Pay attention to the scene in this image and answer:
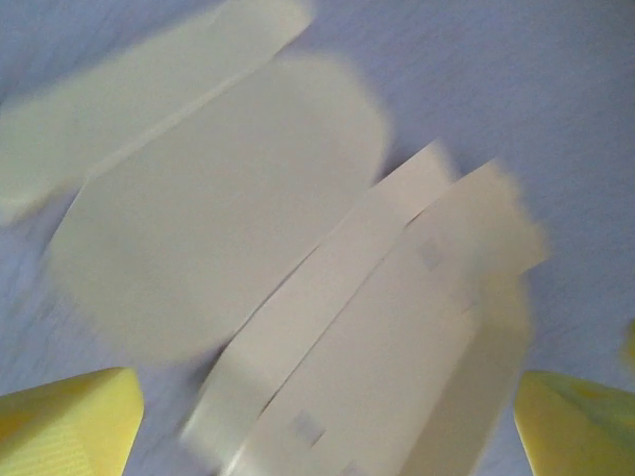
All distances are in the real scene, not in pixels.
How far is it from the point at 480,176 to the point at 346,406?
0.704 feet

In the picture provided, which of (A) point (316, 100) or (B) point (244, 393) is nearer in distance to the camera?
(B) point (244, 393)

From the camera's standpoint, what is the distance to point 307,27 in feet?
0.871

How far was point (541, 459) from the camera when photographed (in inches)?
3.23

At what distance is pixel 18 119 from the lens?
0.577 feet

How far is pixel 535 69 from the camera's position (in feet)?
1.347

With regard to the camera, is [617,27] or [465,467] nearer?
[465,467]

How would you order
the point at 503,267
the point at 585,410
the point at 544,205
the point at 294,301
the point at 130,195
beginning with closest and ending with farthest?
the point at 585,410
the point at 130,195
the point at 294,301
the point at 503,267
the point at 544,205

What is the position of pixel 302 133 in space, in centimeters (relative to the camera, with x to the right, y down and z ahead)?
(-0.9, -6.4, 25.1)

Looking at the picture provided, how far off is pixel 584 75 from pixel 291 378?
488 millimetres

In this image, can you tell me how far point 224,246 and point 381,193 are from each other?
0.116 metres

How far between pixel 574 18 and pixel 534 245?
1.017 ft

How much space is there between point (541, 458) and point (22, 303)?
189mm

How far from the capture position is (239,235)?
0.722 feet

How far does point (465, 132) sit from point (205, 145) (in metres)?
0.220

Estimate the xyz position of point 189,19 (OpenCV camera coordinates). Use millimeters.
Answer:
(-71, -121, 224)

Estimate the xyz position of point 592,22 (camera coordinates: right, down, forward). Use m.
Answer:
(0.345, -0.270, 0.502)

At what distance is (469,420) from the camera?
25.7 centimetres

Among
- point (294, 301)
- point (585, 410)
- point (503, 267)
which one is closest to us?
point (585, 410)

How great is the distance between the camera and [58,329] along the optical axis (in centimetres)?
17.1

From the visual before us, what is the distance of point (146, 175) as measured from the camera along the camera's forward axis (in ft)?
0.656

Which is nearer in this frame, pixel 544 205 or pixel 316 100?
pixel 316 100

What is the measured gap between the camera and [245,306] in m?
0.216
